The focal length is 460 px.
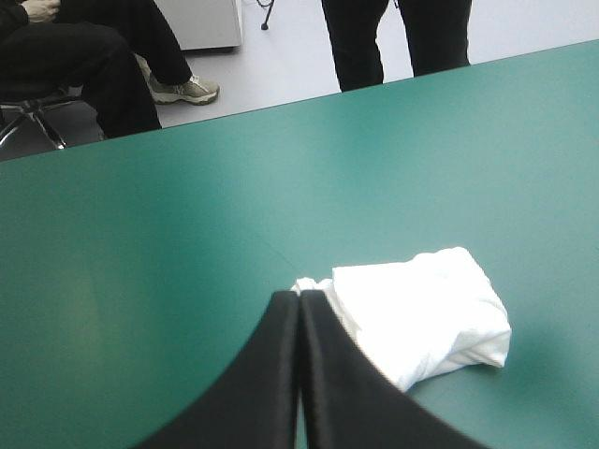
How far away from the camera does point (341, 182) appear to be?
63.9 centimetres

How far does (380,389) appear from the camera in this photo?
2.89 inches

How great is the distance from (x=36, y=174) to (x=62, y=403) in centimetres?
34.0

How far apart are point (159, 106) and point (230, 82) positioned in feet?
1.04

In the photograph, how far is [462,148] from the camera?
665 millimetres

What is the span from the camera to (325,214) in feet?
2.00

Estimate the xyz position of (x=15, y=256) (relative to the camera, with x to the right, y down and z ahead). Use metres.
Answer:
(-0.354, 0.070, 0.592)

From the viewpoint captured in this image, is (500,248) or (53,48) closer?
(500,248)

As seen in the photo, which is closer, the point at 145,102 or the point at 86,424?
the point at 86,424

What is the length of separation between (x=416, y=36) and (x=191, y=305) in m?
0.99

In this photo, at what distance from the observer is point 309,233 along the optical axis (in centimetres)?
59.3

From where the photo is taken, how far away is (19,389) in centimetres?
49.3

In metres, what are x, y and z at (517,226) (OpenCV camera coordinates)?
(0.277, 0.032, 0.583)

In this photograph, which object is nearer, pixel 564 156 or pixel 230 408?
pixel 230 408

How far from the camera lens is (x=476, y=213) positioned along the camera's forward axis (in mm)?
598

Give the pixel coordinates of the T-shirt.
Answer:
[417, 313]

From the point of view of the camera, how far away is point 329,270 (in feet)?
1.83

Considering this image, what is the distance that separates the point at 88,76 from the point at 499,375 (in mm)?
1338
